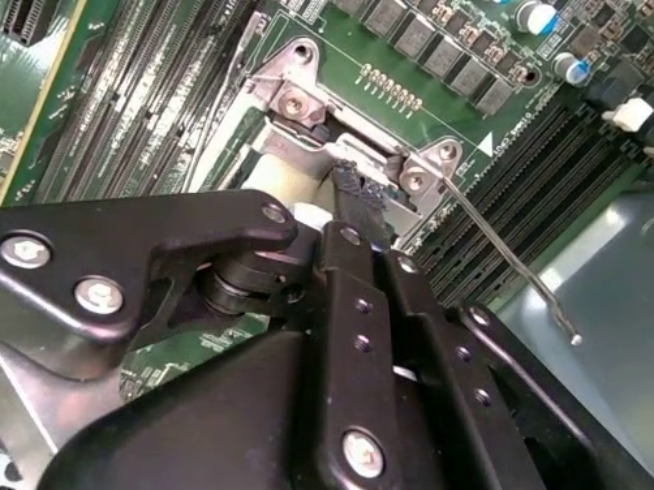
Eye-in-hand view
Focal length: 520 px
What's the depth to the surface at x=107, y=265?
73mm.

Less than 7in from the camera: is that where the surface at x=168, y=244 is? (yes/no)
Yes.

